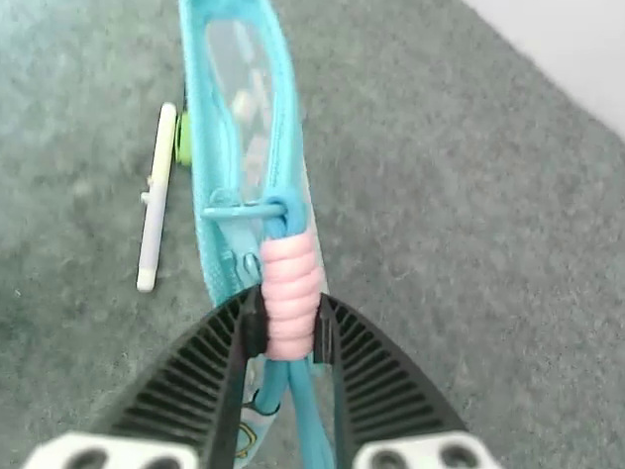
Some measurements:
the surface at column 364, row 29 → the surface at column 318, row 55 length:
6 cm
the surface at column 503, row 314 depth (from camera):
36 cm
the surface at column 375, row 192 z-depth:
37 cm
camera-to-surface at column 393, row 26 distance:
42 cm
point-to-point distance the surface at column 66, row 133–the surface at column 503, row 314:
36 cm
